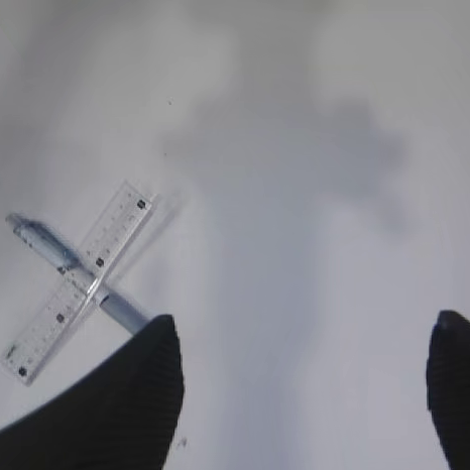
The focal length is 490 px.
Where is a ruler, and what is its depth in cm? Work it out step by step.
Pixel: (127, 211)
Opposite edges: (15, 375), (142, 196)
Apparent span = √((142 − 15)² + (375 − 196)²) = 219 px
True span ≈ 16.1 cm
Depth = focal length × true span ÷ apparent span = 490 × 16.1 ÷ 219 = 36.0 cm
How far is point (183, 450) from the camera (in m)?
0.341
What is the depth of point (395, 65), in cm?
34.1
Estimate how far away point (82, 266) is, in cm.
34.9
